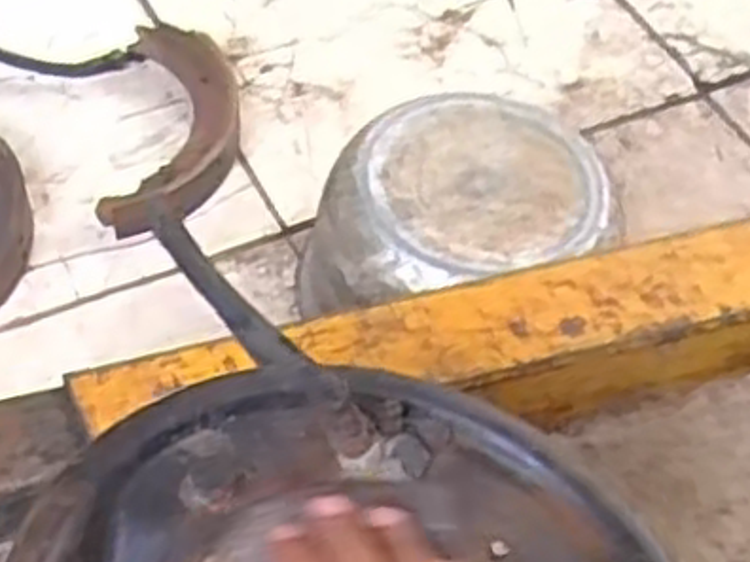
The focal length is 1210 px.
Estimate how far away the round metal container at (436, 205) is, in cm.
89.0
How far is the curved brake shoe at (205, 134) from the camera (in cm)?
100.8
